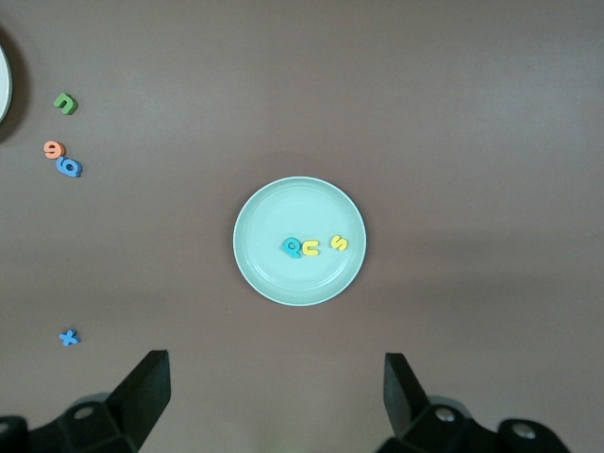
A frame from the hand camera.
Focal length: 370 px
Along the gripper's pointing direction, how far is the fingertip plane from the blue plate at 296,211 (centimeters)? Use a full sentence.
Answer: The axial distance from the jaws to the blue plate at 296,211 is 40.0 cm.
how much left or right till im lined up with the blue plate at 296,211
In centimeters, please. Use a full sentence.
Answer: The lateral offset of the blue plate at 296,211 from the gripper fingertips is 0.3 cm right.
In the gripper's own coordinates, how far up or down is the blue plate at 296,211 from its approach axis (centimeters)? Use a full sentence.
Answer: Aligning the fingers with the blue plate at 296,211, as seen in the wrist camera, takes a vertical move of 3.8 cm up.
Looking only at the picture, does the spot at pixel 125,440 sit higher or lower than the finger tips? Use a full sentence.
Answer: The spot at pixel 125,440 is lower in the picture.
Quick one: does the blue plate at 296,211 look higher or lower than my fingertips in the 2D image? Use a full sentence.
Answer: In the 2D image, the blue plate at 296,211 appears higher than the fingertips.
